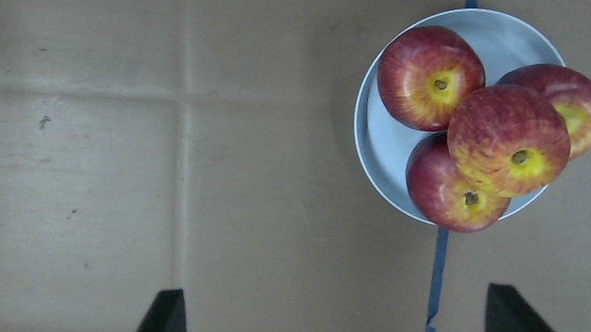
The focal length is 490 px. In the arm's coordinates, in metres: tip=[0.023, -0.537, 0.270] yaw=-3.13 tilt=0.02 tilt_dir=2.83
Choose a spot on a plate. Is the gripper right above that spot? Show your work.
Plate: at (507, 44)
Going straight down, the gripper lands at: (305, 151)
Offset right in the picture: about 0.167 m
Offset up in the picture: about 0.088 m
Picture right, in the arm's axes = (cos(yaw), sin(yaw)) = (cos(-3.13), sin(-3.13)) = (-1.000, -0.012)
Picture up, in the arm's axes = (-sin(yaw), cos(yaw)) = (0.012, -1.000)
Move = offset right * picture right + offset up * picture up = 0.167 * (-1.000, -0.012) + 0.088 * (0.012, -1.000) = (-0.166, -0.090) m
Target = tip + move = (0.023, -0.537) + (-0.166, -0.090) = (-0.143, -0.627) m
Length of the move = sqrt((-0.166)^2 + (-0.090)^2) = 0.189 m
Lined up (within 0.02 m)? 0.189 >= 0.02, so no
